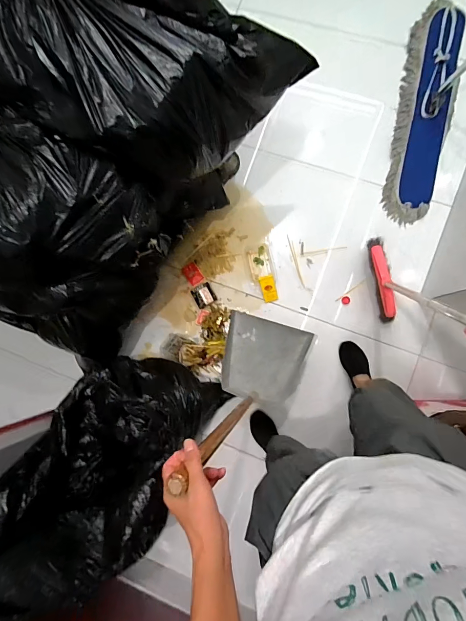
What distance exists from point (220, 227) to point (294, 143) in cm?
127.9

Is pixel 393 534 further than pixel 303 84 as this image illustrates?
No

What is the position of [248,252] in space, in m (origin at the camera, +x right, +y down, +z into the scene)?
(0.064, -0.245, 1.430)

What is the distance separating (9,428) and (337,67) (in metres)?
2.422

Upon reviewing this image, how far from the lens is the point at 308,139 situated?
91.46 inches

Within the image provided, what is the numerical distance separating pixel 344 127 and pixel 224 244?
1445 mm

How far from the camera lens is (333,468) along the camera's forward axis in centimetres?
46.3

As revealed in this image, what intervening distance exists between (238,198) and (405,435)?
1.156m

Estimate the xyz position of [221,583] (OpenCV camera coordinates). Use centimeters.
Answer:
(-1.3, 30.5, 37.4)

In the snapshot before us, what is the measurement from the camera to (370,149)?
222.1 centimetres

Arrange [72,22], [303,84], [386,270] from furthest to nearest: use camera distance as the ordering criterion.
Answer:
1. [303,84]
2. [386,270]
3. [72,22]

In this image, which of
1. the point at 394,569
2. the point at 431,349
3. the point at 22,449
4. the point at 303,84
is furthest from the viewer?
the point at 303,84

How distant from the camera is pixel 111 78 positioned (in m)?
0.696

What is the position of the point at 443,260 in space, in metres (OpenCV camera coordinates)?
(0.850, -0.201, 1.354)

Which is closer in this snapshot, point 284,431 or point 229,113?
point 229,113

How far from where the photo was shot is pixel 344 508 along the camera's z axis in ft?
1.180

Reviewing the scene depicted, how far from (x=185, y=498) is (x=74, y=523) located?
0.747m

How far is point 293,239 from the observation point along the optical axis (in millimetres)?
1431

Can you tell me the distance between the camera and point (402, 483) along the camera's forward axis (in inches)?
14.87

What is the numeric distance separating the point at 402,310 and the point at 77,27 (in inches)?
51.94

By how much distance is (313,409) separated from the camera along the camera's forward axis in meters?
1.378

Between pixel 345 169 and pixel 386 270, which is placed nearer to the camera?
pixel 386 270

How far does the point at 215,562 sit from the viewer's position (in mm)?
378
